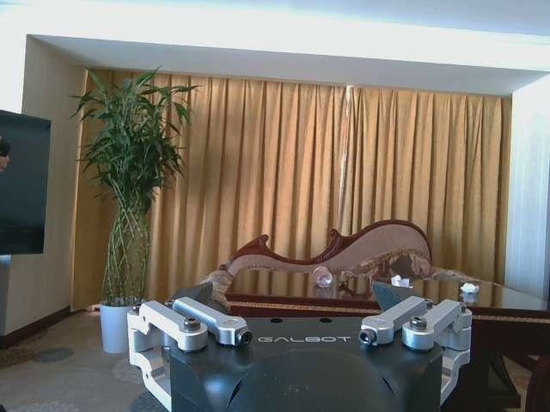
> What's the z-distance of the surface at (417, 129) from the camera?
Around 338.9 centimetres
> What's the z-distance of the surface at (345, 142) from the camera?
Around 329.7 centimetres
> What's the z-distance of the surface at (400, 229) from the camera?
Around 274.8 centimetres
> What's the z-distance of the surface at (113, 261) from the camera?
Around 246.9 centimetres
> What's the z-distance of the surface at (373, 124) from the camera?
Around 335.6 centimetres
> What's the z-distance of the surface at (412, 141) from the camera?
Around 336.5 centimetres
